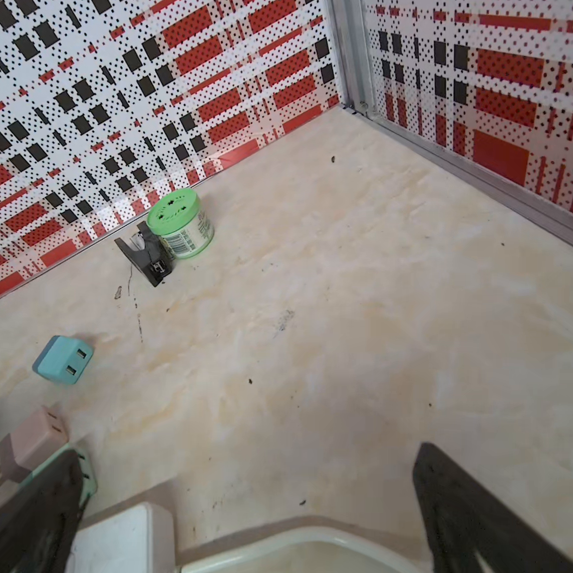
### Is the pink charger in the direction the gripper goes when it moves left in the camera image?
Yes

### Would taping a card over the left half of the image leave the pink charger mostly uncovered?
No

